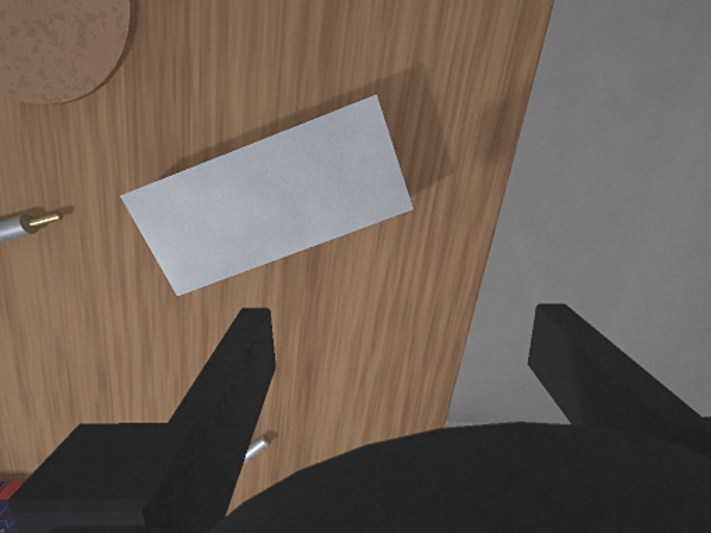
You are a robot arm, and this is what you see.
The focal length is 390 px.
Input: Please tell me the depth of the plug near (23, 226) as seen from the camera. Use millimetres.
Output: 200 mm.
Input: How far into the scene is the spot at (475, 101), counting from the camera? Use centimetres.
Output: 19.9 cm.
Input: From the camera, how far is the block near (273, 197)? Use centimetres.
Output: 18.3 cm.
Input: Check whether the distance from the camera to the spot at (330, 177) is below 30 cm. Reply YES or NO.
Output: YES.
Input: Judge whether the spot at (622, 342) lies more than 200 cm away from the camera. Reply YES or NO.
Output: NO.
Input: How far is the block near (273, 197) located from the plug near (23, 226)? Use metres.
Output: 0.134 m.
